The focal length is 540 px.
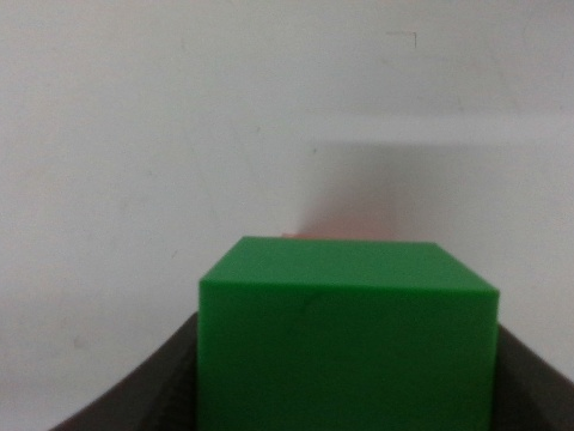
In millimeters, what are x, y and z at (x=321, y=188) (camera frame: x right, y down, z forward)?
(16, -13, 254)

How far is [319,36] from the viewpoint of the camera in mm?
260

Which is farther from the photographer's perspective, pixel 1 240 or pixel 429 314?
pixel 1 240

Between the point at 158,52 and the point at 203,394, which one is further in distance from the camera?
the point at 158,52

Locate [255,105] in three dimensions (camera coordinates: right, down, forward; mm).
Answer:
(-15, -52, 259)

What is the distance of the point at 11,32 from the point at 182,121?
0.318 ft

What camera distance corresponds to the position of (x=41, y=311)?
0.847 feet

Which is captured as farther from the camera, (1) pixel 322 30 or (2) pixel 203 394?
(1) pixel 322 30

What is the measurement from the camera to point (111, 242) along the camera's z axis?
258 mm

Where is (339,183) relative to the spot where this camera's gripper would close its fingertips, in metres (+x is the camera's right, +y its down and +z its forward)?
(0.015, -0.048, 0.135)

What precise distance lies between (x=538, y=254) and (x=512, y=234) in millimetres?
15

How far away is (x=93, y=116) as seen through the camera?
0.264 m

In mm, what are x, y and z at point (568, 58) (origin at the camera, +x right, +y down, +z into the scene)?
(131, -73, 250)

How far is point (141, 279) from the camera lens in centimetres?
25.6

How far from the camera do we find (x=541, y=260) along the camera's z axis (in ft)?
0.801

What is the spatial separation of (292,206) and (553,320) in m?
0.128

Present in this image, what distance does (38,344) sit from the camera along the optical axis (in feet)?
0.844

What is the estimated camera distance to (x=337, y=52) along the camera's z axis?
0.259 metres

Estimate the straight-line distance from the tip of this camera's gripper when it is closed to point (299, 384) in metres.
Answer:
0.018

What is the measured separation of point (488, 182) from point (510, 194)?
0.036 ft

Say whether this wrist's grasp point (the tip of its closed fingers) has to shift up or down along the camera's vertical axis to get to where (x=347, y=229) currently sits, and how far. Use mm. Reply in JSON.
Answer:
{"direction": "up", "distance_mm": 26}

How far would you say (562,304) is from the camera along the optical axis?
24.2 cm

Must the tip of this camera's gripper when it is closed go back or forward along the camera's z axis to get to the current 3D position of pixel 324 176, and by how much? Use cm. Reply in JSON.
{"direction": "forward", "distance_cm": 13.6}

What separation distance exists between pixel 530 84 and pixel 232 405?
216 millimetres

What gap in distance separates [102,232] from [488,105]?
19.1 centimetres
